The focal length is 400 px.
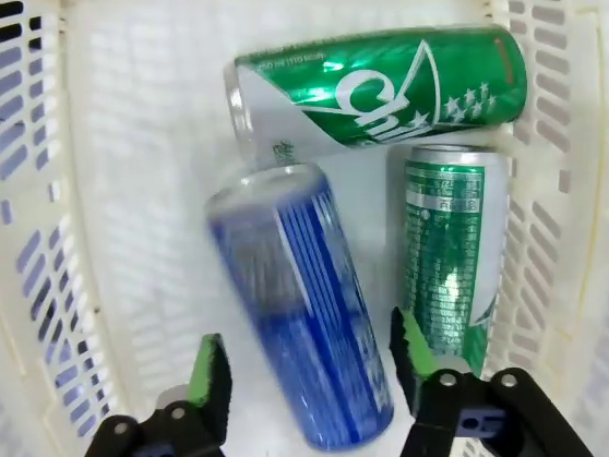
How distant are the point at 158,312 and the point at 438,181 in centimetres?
16.9

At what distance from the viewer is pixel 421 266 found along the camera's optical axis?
188mm

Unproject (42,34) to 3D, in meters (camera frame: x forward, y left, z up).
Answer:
(0.147, 0.128, 0.097)

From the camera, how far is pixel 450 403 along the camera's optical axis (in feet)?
0.296

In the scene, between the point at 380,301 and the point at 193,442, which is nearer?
the point at 193,442

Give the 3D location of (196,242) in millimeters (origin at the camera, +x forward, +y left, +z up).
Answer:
(210, 59, -8)

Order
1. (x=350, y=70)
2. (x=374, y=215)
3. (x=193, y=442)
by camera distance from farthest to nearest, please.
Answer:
(x=374, y=215), (x=350, y=70), (x=193, y=442)

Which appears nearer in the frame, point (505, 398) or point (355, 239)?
point (505, 398)

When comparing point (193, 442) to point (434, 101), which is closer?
point (193, 442)

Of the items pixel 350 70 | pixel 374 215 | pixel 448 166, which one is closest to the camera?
pixel 350 70

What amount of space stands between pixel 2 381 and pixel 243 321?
0.459ft

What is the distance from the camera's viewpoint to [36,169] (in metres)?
0.153

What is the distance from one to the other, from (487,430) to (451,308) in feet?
0.322

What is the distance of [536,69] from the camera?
0.504 feet

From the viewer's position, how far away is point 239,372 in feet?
0.769

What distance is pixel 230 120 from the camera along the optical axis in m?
0.194

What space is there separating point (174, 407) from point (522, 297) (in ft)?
0.567

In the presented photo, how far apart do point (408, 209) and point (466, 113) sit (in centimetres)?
5.6

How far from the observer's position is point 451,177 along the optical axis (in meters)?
0.170

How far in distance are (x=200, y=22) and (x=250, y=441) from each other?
0.881 ft

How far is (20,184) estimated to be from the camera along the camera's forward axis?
138 millimetres

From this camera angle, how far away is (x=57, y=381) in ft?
0.495

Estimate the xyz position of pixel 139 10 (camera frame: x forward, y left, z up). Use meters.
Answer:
(0.172, 0.085, 0.115)
